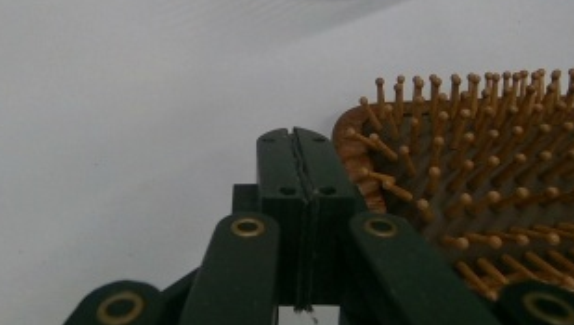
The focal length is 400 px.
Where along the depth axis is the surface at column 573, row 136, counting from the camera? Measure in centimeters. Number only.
13.8

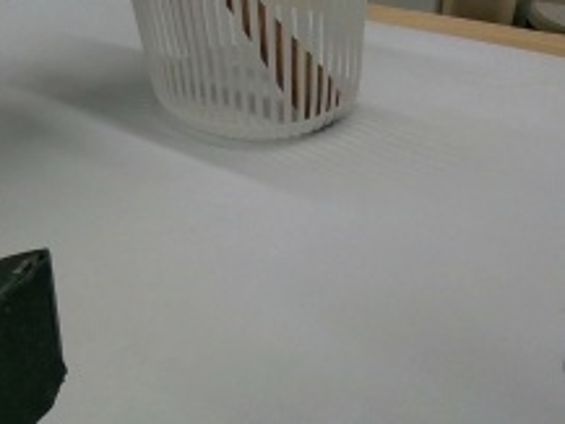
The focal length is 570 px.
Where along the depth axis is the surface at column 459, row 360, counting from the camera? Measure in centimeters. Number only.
19.0

